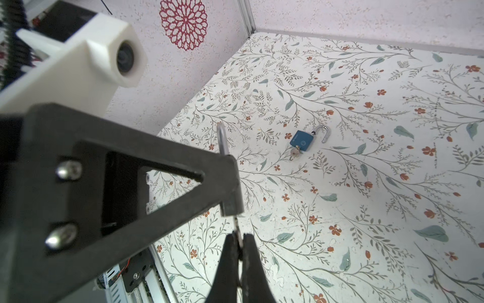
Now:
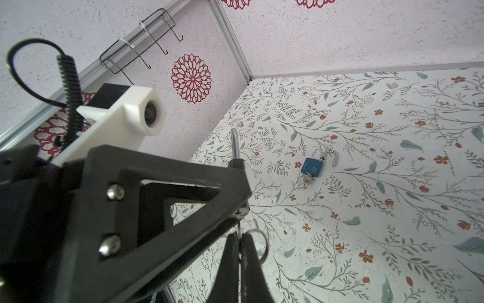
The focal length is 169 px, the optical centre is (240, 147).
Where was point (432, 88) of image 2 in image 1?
[443, 74]
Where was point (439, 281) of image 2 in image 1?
[392, 257]
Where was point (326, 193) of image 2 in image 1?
[311, 168]
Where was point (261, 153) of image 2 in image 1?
[252, 118]
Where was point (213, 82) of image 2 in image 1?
[209, 28]
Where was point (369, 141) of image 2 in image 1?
[364, 122]
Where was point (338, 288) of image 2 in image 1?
[304, 253]
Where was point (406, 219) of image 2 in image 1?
[380, 202]
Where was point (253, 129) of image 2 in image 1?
[248, 91]
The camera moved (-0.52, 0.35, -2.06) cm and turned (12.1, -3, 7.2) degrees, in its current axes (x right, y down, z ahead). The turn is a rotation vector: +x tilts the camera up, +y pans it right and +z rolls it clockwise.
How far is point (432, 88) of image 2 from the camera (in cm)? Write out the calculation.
In image 1: (443, 74)
Lens distortion: small
With the camera's turn undone = (443, 74) rotated by (-12.1, 3, -7.2) degrees = (439, 86)
Parallax in x = 439 - 432 = 7 px, too small to triangulate
Estimated depth ≈ 36.2 cm
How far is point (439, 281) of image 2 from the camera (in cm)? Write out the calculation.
In image 1: (392, 257)
Lens distortion: small, but non-square pixels can throw off triangulation
Estimated depth ≈ 21.5 cm
